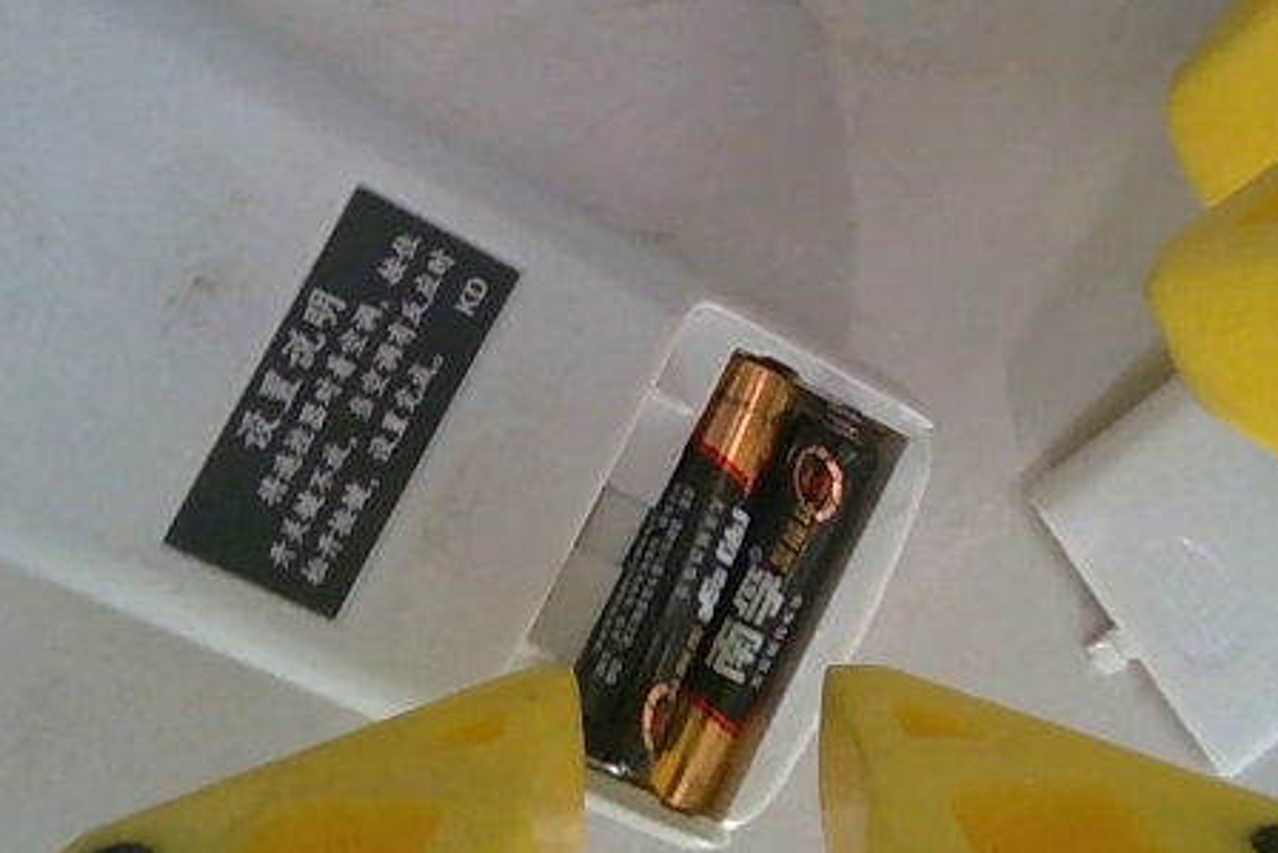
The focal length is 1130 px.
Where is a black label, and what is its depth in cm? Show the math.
Position in the image: (343, 403)
Opposite edges: (248, 580), (438, 225)
Size in the image = sqrt((438 - 248)^2 + (580 - 225)^2) = 403 px
Physical size: about 3.7 cm
Depth = focal length * physical size / size in the image = 1130 * 3.7 / 403 = 10.4 cm
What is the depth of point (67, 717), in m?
0.12
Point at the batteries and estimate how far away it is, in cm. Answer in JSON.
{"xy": [751, 566], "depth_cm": 11.7}
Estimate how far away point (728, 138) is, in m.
0.13
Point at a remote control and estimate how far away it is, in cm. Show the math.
Position in the image: (87, 255)
Opposite edges: (122, 611), (375, 106)
Size in the image = sqrt((375 - 122)^2 + (611 - 106)^2) = 565 px
Physical size: about 5.2 cm
Depth = focal length * physical size / size in the image = 1130 * 5.2 / 565 = 10.4 cm
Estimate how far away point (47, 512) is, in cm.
9.9
